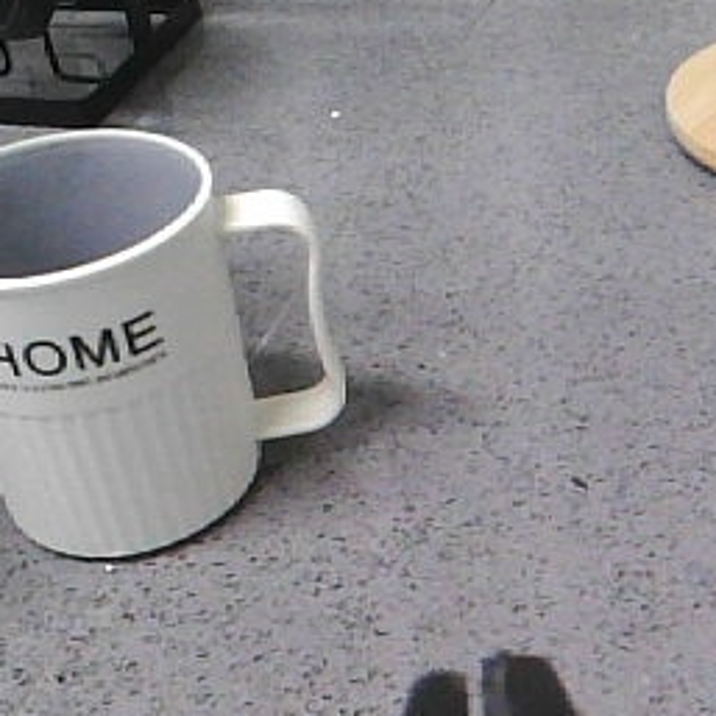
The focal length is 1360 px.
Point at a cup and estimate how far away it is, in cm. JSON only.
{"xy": [112, 335], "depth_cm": 33.9}
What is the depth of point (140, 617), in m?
0.369
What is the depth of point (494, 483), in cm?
40.1
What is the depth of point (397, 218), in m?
0.530
